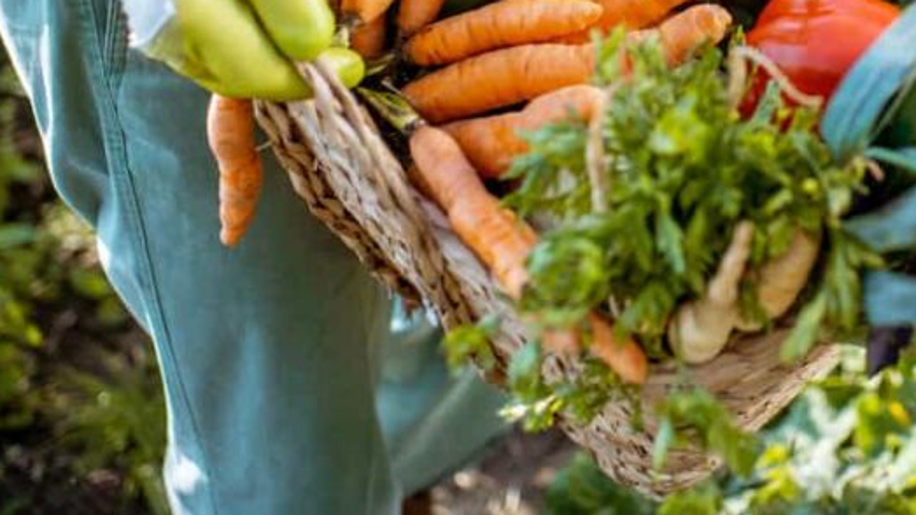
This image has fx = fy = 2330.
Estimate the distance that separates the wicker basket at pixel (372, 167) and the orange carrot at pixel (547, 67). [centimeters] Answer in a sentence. The orange carrot at pixel (547, 67) lies at a distance from the wicker basket at pixel (372, 167) of about 11 cm.
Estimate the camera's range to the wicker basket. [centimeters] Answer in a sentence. Seen from the camera, the wicker basket lies at a depth of 98 cm.
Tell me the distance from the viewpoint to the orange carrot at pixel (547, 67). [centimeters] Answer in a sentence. The distance from the camera to the orange carrot at pixel (547, 67) is 106 cm.
